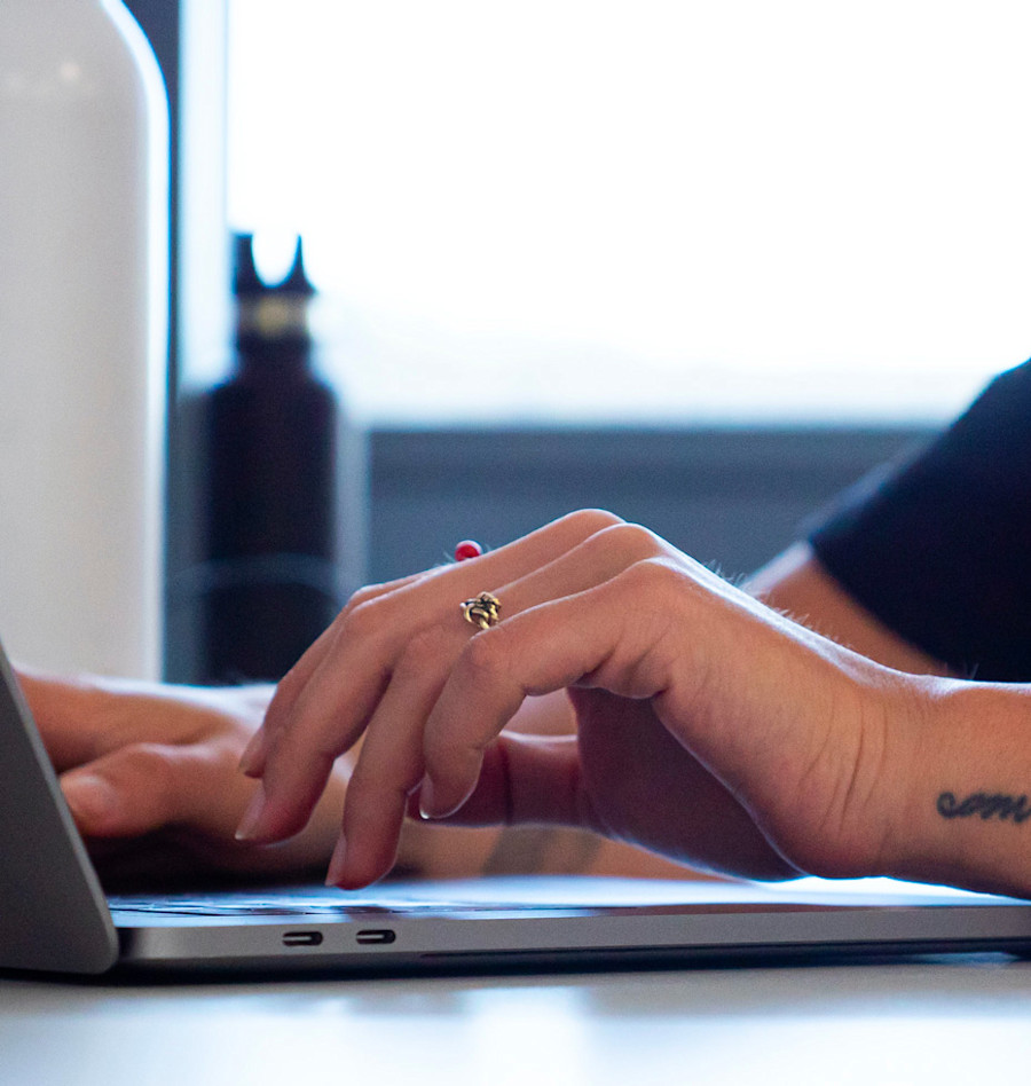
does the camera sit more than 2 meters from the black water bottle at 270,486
no
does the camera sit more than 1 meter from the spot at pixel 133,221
no
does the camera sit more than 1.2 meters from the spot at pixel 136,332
no
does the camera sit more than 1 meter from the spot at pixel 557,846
no
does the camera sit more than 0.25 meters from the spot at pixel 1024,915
yes
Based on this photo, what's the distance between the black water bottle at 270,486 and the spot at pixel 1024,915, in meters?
0.609 meters
